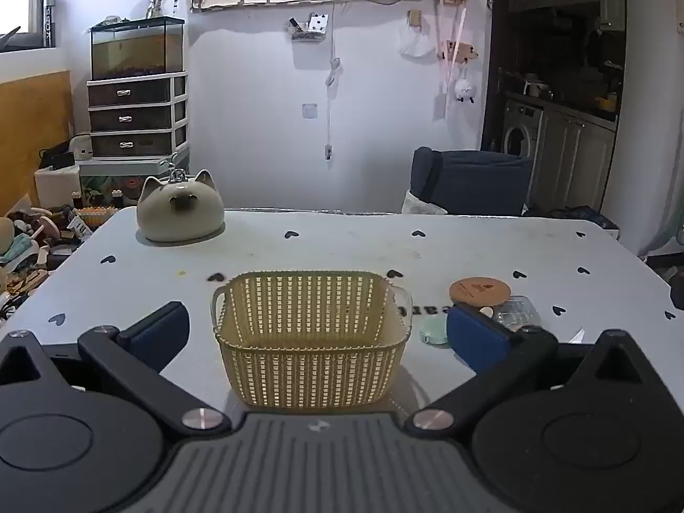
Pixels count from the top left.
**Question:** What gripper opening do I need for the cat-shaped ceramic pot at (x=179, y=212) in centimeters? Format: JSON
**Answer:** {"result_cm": 11.3}

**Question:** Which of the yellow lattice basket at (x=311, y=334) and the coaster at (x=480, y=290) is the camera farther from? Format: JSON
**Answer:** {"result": "coaster"}

